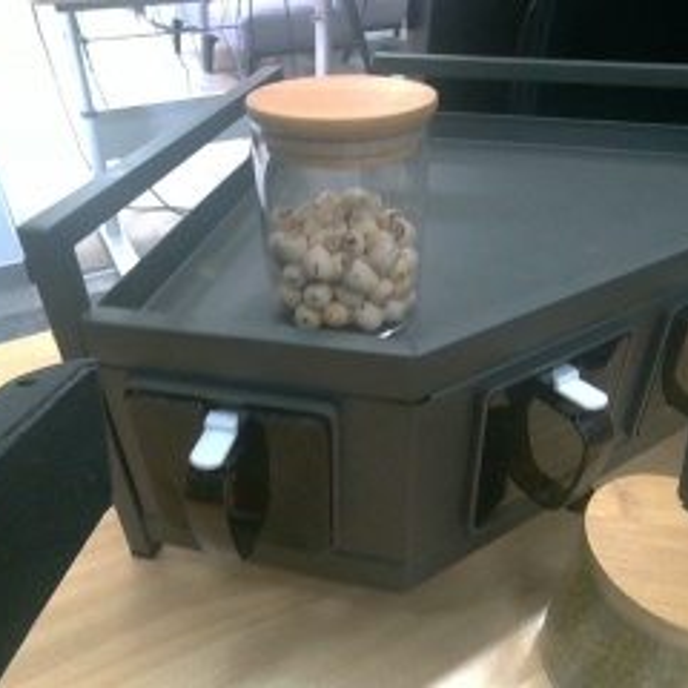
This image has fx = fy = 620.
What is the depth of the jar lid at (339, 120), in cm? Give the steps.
True span ≈ 5.5 cm
Opposite edges: (256, 120), (425, 120)
Span in pixels = 425 − 256 = 169 px
Distance from the camera = focal length × true span ÷ span in pixels = 620 × 5.5 ÷ 169 = 20.2 cm
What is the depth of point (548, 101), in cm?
156.1
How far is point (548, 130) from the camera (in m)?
0.434
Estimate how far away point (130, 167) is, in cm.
25.3
